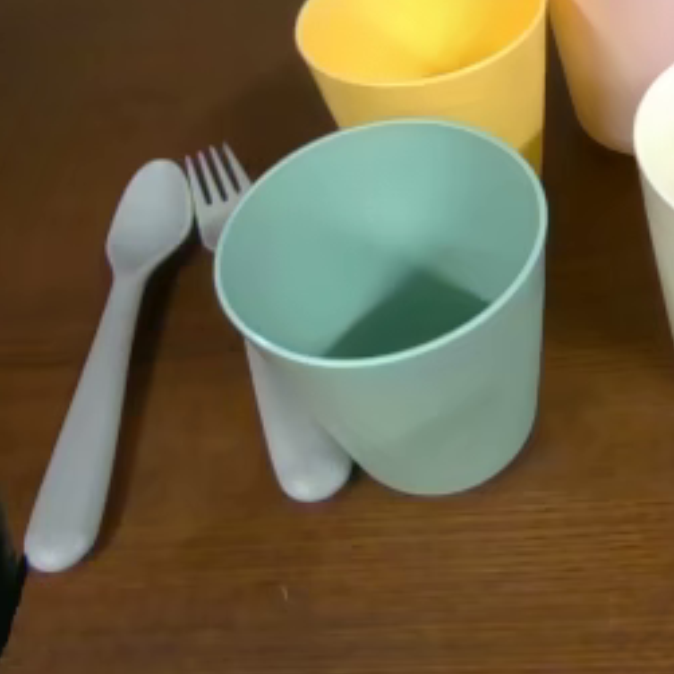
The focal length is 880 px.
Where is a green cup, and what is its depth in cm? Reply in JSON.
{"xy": [379, 251], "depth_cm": 25.1}
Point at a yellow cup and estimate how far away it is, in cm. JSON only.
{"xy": [422, 20], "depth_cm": 29.9}
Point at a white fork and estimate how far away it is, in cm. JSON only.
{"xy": [310, 463], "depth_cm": 25.2}
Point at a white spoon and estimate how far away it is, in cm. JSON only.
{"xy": [154, 213], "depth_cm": 33.2}
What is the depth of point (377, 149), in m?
0.227
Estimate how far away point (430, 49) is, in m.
0.305
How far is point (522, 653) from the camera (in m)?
0.212
